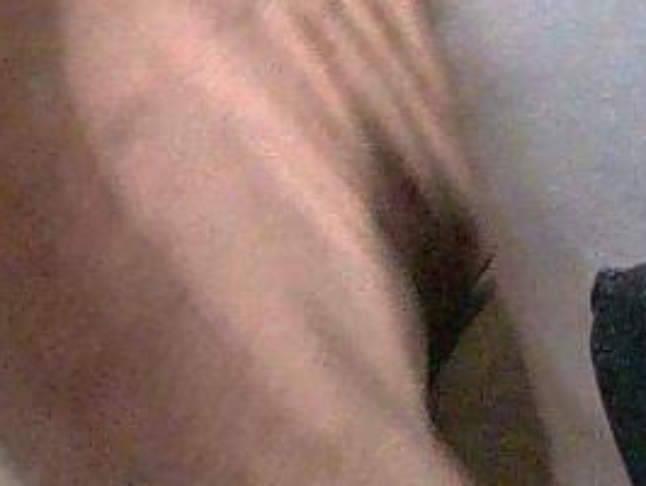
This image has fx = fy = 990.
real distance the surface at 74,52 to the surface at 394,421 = 212 millimeters
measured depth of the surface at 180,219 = 392 millimeters
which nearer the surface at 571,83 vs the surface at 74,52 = The surface at 571,83
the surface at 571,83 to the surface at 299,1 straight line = 252 millimeters
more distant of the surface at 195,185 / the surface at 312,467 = The surface at 195,185
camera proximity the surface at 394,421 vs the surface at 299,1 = The surface at 394,421
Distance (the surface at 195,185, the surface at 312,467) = 128 millimeters
